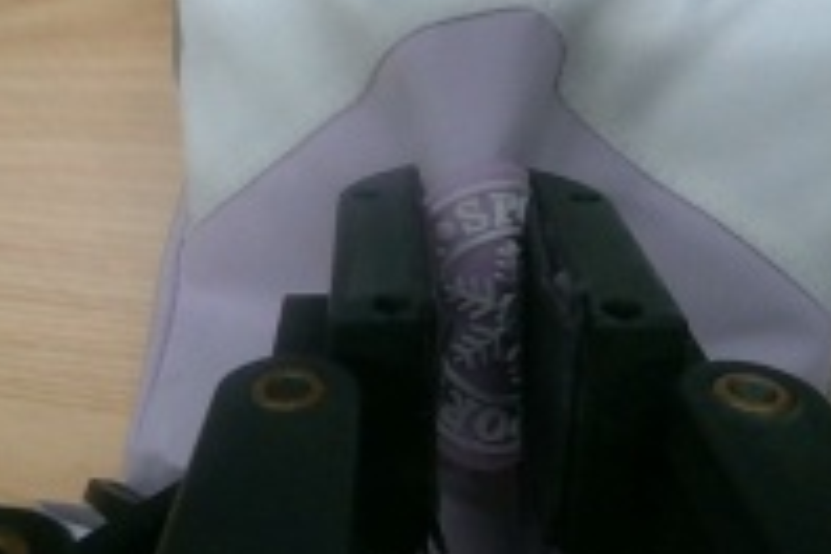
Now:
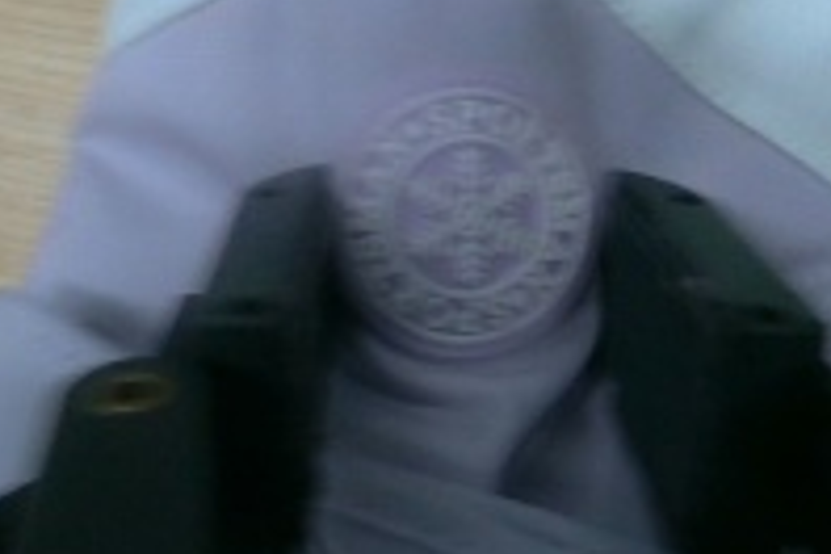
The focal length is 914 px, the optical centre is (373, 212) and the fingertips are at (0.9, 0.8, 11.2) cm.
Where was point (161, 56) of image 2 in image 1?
[260, 199]
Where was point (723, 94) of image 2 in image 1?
[665, 171]
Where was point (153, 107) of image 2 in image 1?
[250, 249]
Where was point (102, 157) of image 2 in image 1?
[202, 301]
